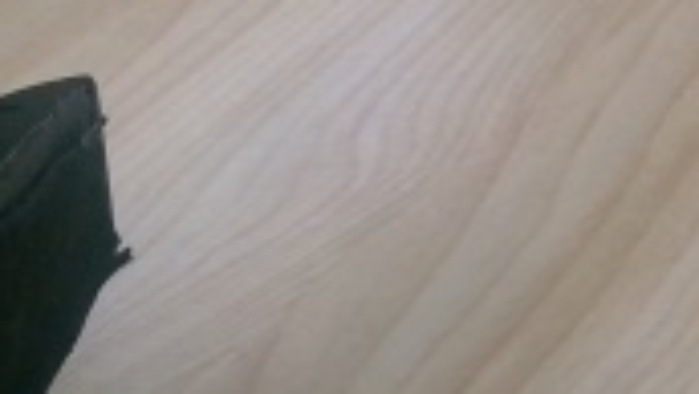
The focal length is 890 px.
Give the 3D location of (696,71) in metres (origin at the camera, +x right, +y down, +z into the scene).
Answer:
(0.102, -0.037, 0.252)

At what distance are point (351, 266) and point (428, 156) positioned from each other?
3.8 centimetres

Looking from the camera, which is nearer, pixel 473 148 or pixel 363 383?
pixel 363 383

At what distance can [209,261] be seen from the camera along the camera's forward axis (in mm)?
226

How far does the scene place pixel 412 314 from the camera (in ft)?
0.73

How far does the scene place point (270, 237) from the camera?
0.751 ft

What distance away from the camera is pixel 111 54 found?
0.25 metres

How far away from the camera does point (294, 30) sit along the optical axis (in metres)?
0.25

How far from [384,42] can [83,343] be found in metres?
0.11

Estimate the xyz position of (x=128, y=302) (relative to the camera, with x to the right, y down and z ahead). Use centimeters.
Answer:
(-5.4, 2.6, 22.1)

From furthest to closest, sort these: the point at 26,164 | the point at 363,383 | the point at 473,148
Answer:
the point at 473,148, the point at 363,383, the point at 26,164

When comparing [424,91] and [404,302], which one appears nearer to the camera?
[404,302]

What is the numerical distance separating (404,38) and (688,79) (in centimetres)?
8.4

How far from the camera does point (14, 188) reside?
0.08 metres

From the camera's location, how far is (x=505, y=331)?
8.69 inches

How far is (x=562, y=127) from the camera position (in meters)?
0.24

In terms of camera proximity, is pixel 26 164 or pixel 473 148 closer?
pixel 26 164

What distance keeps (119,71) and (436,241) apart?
9.9 cm

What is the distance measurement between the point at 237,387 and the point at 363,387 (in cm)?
3.0

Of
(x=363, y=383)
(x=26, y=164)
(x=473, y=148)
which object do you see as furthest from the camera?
(x=473, y=148)

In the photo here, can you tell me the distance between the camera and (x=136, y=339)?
218 mm

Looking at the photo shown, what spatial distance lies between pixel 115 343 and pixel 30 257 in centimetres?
13.7

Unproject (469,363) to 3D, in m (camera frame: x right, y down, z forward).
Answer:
(0.030, 0.041, 0.218)
